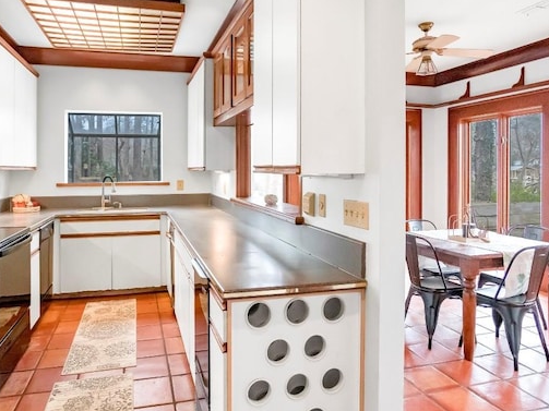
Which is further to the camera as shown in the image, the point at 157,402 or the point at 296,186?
the point at 296,186

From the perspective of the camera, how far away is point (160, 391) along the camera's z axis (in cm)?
291

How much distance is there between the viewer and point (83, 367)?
10.8 feet

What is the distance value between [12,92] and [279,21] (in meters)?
3.17

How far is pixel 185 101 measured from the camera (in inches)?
232

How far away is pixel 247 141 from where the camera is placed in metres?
4.61

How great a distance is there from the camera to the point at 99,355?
3.49 meters

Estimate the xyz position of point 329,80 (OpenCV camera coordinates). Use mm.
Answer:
(225, -516, 2030)

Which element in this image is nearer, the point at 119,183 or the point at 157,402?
the point at 157,402

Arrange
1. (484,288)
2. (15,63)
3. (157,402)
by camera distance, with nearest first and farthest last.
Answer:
1. (157,402)
2. (484,288)
3. (15,63)

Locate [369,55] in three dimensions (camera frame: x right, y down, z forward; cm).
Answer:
(39, -62, 203)

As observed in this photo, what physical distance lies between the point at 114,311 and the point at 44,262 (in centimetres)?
74

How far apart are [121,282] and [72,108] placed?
2.03 meters

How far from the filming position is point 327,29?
6.64 ft

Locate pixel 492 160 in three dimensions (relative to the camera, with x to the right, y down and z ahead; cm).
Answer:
(272, -56, 605)

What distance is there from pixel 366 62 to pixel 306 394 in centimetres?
140

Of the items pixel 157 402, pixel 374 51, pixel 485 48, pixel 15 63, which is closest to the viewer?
pixel 374 51

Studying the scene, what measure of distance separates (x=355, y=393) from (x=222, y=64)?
9.69 ft

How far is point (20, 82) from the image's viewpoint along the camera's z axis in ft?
15.2

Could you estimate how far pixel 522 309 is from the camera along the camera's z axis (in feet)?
10.4

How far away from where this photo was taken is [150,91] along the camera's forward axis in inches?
227

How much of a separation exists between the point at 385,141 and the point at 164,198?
4.29 meters

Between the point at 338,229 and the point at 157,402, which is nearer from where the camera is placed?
the point at 338,229
